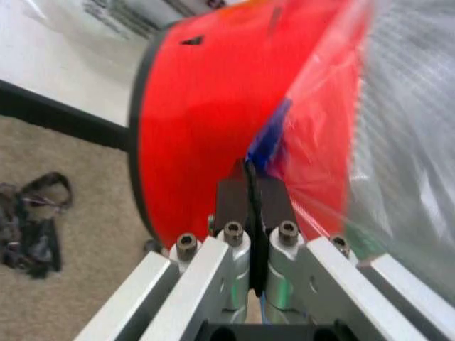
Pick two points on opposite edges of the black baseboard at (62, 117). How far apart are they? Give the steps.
Real size ≈ 4.3 cm
Edges: (58, 131), (66, 105)
Size in the image = √((66 − 58)² + (131 − 105)²) = 27 px
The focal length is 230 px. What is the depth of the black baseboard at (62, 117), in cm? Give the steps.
Depth = focal length × real size / size in the image = 230 × 4.3 / 27 = 36.6 cm
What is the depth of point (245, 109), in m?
0.136
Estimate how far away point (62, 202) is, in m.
0.363
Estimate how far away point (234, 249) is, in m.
0.087
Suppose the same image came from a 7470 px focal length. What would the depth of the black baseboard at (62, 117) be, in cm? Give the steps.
Depth = focal length × real size / size in the image = 7470 × 4.3 / 27 = 1189.7 cm
